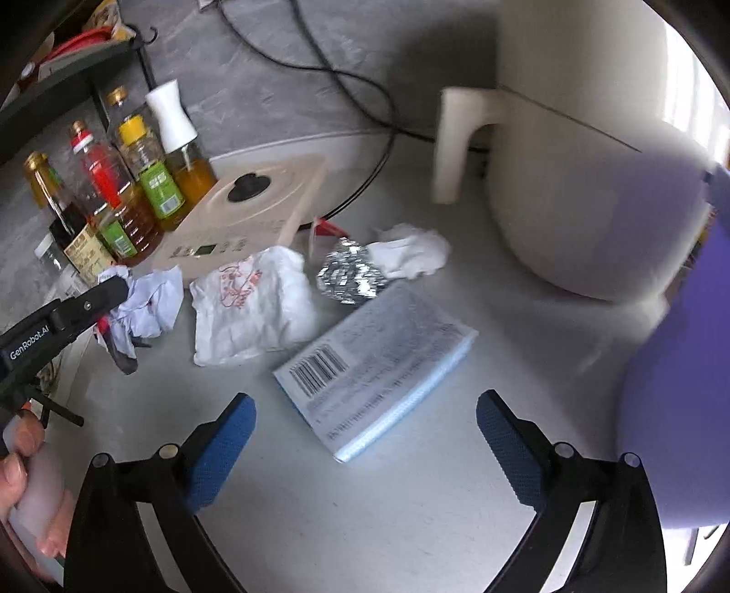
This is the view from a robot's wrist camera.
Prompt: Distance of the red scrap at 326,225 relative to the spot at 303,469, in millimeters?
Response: about 182mm

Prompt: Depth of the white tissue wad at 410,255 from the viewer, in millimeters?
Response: about 196mm

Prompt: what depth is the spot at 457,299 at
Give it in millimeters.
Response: about 198mm

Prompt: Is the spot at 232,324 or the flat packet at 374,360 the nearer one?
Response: the flat packet at 374,360

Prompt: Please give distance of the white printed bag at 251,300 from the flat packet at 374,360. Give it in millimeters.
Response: about 105mm

